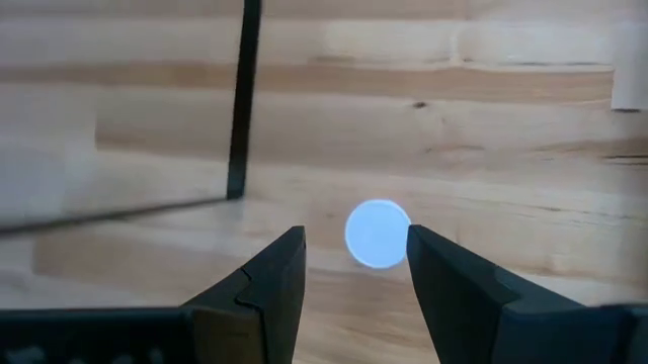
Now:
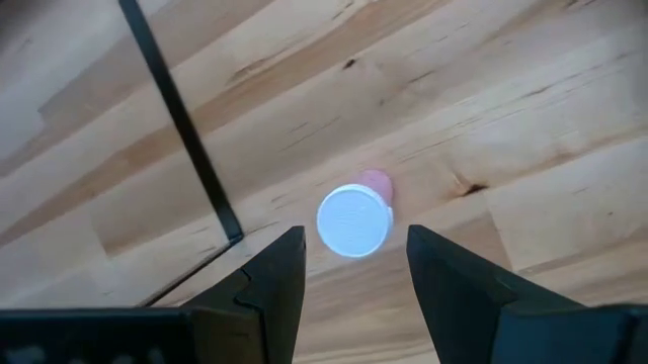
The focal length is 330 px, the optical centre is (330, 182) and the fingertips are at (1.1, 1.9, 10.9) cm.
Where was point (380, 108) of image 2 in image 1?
[423, 154]
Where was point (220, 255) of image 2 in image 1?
[209, 202]
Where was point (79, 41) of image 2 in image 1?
out of view
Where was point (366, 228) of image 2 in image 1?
[386, 244]
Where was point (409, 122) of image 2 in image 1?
[442, 179]
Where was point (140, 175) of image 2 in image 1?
[175, 92]
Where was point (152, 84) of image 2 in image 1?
[238, 22]
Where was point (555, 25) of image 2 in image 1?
[587, 166]
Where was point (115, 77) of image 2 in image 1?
out of view
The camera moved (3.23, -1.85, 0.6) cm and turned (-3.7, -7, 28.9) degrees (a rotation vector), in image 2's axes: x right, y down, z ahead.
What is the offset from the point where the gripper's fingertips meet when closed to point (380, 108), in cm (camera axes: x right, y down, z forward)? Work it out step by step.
In image 1: (423, 154)
Lens distortion: small
Without the rotation = (423, 154) rotated by (3.7, 7, -28.9) degrees = (436, 78)
Disparity in x = 436 - 380 = 56 px
Pixels from centre = 436 - 330 = 106 px
Depth = (focal length * move right - pixels from centre * move ahead) / disparity = (330 * 3.23 - 106 * 0.6) / 56 = (1065.9 - 63.6) / 56 = 1002.3 / 56 = 17.9 cm
Right of the camera = (x - centre x) * depth / focal length = (380 - 330) * 17.9 / 330 = 2.7 cm
Down from the camera = (y - centre y) * depth / focal length = (108 - 182) * 17.9 / 330 = -4.0 cm
From the fingertips = (right, down, depth) - fingertips = (2.7, -4.0, 17.9) - (1.1, 1.9, 10.9) = (1.6, -5.9, 7.0) cm
Between the fingers? no
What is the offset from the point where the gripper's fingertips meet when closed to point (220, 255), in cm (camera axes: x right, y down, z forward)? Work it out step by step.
In image 1: (209, 202)
Lens distortion: small
Without the rotation = (209, 202) rotated by (3.7, 7, -28.9) degrees = (270, 225)
Disparity in x = 270 - 220 = 50 px
Pixels from centre = 270 - 330 = -60 px
Depth = (focal length * move right - pixels from centre * move ahead) / disparity = (330 * 3.23 - (-60) * 0.6) / 50 = (1065.9 - (-36)) / 50 = 1101.9 / 50 = 22.0 cm
Right of the camera = (x - centre x) * depth / focal length = (220 - 330) * 22.0 / 330 = -7.3 cm
Down from the camera = (y - centre y) * depth / focal length = (255 - 182) * 22.0 / 330 = 4.9 cm
From the fingertips = (right, down, depth) - fingertips = (-7.3, 4.9, 22.0) - (1.1, 1.9, 10.9) = (-8.4, 3.0, 11.1) cm
Between the fingers? no
